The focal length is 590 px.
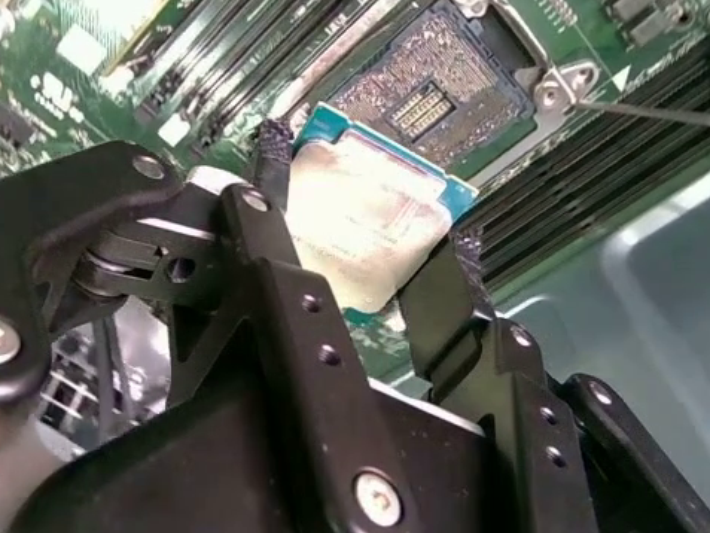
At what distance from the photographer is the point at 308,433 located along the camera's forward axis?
66 millimetres

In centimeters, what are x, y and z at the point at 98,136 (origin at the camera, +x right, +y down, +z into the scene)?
(-9.3, -4.8, 20.8)

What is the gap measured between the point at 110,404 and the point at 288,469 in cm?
17.1

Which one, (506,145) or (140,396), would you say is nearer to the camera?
(506,145)

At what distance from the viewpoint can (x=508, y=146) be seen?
21.4 centimetres

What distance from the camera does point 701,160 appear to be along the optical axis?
0.720 feet

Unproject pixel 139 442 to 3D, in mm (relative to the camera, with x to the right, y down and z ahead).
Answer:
(-23, 19, 62)

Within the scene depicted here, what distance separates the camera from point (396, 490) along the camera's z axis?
2.56 inches

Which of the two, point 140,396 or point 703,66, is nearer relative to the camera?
point 703,66

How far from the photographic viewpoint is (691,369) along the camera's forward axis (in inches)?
7.37

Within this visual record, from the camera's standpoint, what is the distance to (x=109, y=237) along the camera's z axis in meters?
0.093

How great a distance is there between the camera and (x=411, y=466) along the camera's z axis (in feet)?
0.260

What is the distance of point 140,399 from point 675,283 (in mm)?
246

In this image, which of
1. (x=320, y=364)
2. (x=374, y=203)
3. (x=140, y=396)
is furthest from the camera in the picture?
(x=140, y=396)

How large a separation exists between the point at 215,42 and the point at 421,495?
0.159 m

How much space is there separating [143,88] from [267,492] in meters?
0.160

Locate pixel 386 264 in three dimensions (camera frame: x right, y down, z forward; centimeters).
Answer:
(0.8, -0.1, 15.3)

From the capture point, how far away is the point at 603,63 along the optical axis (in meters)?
0.199

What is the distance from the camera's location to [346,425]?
0.069 m

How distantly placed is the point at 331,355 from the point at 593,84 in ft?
0.538

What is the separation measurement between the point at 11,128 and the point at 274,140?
130mm

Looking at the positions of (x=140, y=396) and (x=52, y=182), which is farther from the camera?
(x=140, y=396)

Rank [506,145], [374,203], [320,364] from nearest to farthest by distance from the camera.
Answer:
[320,364], [374,203], [506,145]
